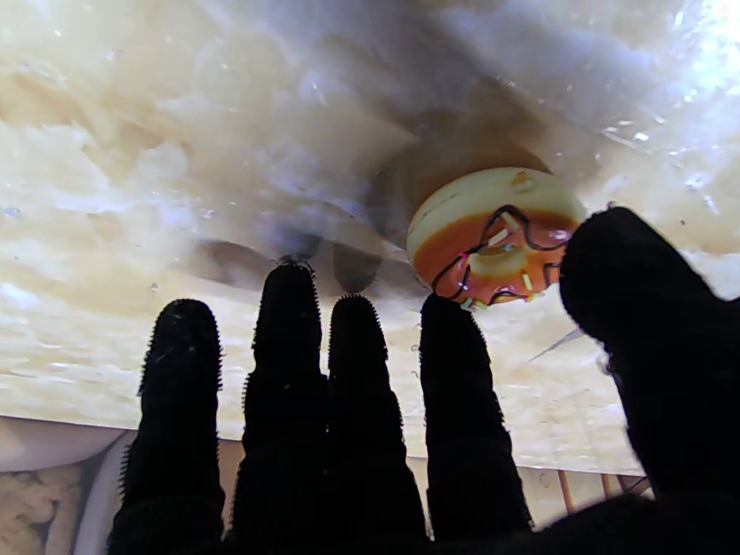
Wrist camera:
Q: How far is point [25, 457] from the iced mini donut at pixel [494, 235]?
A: 33.1 cm
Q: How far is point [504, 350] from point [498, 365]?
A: 2.1 cm
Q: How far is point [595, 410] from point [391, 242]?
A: 23.6 cm
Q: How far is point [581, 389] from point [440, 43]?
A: 23.7 cm
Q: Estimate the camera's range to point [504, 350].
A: 20.4 cm
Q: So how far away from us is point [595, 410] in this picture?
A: 28.4 cm
